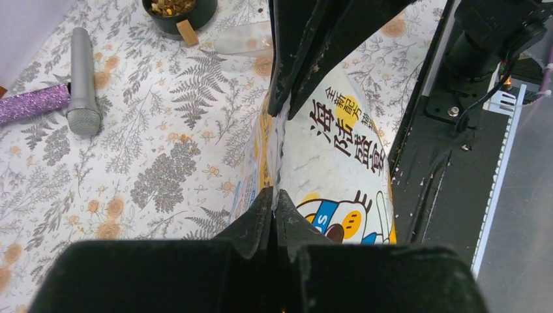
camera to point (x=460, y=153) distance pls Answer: about 0.381 metres
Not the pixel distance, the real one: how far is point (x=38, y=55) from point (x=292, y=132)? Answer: about 0.666 metres
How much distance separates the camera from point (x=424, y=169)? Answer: about 0.384 metres
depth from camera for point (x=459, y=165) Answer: about 0.377 metres
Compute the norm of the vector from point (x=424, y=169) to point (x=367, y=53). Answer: about 0.207 metres
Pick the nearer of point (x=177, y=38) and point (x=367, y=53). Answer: point (x=367, y=53)
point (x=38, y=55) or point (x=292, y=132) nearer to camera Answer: point (x=292, y=132)
